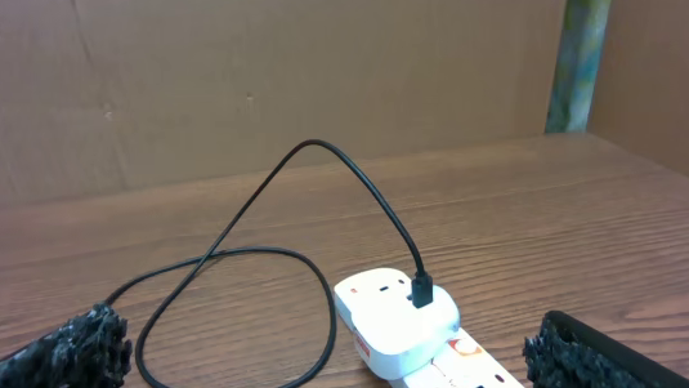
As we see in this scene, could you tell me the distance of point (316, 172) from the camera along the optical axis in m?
0.624

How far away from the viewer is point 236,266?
0.430 meters

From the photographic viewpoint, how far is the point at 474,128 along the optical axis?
684mm

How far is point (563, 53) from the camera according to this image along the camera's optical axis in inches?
26.42

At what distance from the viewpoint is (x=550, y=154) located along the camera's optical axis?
2.105 feet

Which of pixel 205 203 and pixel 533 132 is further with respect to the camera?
pixel 533 132

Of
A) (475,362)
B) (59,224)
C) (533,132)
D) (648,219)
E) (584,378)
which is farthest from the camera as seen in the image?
(533,132)

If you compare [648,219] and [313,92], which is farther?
[313,92]

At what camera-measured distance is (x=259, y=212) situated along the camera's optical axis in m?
0.526

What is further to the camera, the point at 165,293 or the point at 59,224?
the point at 59,224

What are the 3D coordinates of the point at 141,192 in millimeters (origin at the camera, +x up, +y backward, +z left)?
(2, -591, 291)

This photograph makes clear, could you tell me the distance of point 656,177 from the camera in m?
0.560

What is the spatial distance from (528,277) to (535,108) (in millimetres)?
398

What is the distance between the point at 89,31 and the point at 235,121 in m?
0.212

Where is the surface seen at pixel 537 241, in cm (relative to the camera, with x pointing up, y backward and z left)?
(-5.0, -44.2, -20.2)

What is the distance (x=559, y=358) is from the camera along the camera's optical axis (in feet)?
0.290

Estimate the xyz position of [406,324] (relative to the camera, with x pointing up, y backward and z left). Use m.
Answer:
(-0.083, -0.273, -0.040)

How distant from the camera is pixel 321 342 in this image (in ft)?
1.100

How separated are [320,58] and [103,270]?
0.379 m

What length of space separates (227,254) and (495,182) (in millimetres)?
359

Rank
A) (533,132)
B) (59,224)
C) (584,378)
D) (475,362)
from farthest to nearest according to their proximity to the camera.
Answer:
(533,132), (59,224), (475,362), (584,378)

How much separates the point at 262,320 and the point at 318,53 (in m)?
0.379

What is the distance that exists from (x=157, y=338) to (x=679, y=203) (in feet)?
1.904
